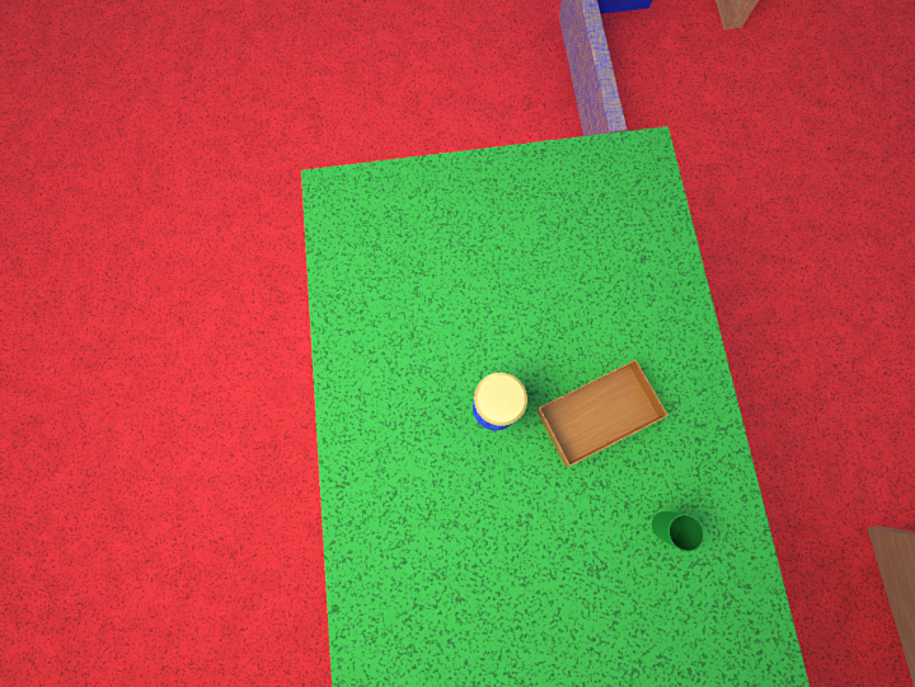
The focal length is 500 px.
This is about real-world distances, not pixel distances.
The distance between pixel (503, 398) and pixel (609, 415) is 20 cm.
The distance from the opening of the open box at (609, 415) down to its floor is 3 cm.
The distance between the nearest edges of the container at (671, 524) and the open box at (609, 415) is 11 cm.
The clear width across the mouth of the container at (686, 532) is 4 cm.
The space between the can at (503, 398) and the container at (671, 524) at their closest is 23 cm.
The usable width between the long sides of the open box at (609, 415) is 9 cm.
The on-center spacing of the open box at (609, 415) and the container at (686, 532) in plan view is 18 cm.
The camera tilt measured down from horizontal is 77°.
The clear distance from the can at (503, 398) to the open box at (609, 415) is 3 cm.
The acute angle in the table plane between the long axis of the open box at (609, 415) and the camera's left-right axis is 26°.
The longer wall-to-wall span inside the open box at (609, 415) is 15 cm.
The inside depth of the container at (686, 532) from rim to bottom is 6 cm.
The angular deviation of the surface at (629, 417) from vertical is 90°.
